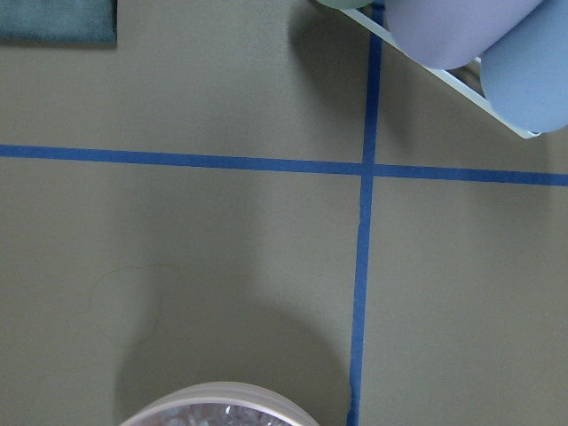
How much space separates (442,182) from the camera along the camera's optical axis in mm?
339

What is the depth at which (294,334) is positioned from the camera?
0.345m

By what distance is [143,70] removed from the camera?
34.3 cm

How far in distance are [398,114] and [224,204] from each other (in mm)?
162

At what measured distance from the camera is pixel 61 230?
348 mm

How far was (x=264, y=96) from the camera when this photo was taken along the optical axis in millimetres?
341

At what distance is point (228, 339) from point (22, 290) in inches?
7.14

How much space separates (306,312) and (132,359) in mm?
153

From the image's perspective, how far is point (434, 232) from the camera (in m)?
0.340

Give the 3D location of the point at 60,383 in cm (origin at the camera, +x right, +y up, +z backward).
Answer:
(-19.3, -14.8, -35.1)

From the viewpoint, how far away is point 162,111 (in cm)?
34.4

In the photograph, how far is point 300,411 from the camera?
0.926ft

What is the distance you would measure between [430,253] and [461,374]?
0.105 meters

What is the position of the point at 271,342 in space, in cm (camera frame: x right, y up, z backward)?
(-1.2, -11.0, -34.6)

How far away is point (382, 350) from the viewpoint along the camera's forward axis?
13.52 inches

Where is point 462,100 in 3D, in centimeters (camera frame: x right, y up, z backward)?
(14.6, 9.1, -33.7)

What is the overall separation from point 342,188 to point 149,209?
163 mm
